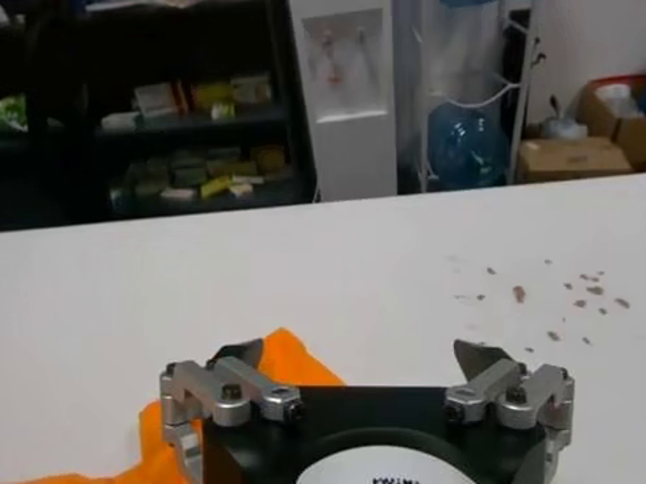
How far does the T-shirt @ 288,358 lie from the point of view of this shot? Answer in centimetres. ~29.9 centimetres
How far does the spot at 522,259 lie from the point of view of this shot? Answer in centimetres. ~35.0 centimetres
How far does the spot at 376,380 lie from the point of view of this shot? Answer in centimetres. ~28.2 centimetres
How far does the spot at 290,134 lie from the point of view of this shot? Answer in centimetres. ~156.4 centimetres
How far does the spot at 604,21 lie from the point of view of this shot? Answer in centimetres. ~160.0 centimetres
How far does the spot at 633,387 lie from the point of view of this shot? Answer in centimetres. ~25.2 centimetres
